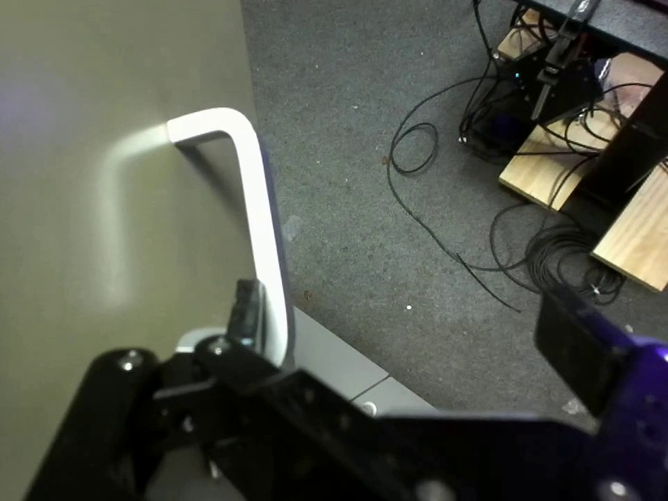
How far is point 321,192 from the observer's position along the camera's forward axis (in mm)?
1392

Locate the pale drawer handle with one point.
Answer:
(261, 216)

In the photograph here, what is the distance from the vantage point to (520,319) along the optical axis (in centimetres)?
124.2

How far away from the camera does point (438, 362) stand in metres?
1.269

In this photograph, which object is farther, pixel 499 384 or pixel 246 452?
pixel 499 384

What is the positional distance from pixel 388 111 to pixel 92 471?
138.8 centimetres

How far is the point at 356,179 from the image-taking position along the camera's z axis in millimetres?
1378

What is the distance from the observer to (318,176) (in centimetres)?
139.9

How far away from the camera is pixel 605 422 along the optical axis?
9.0 centimetres

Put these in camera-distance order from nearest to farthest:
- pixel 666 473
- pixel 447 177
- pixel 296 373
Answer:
1. pixel 666 473
2. pixel 296 373
3. pixel 447 177

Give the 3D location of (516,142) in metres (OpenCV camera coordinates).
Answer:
(0.438, -0.262, 1.275)

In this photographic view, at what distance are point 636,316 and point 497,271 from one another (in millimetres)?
303

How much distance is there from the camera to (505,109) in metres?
1.287

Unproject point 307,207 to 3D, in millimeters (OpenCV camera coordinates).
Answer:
(-75, -117, 1393)

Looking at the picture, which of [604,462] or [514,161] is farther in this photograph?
[514,161]

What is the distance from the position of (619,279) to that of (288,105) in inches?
37.04

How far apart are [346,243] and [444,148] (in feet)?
1.149

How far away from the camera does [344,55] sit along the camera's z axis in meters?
1.443
